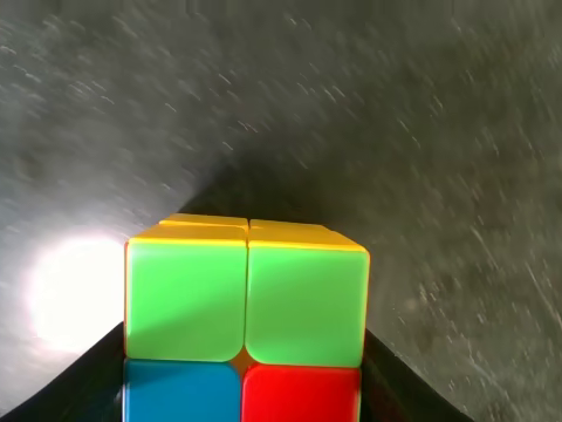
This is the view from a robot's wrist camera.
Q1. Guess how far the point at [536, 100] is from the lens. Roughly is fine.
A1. The depth is 14 cm.

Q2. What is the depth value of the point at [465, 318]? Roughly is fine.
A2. I'd estimate 14 cm.

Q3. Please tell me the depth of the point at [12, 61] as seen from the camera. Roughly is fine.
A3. It's roughly 12 cm from the lens.

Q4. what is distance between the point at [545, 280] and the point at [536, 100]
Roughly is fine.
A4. Estimated: 6 cm.

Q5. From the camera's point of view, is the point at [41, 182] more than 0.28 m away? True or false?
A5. false

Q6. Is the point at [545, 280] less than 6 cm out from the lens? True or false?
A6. false

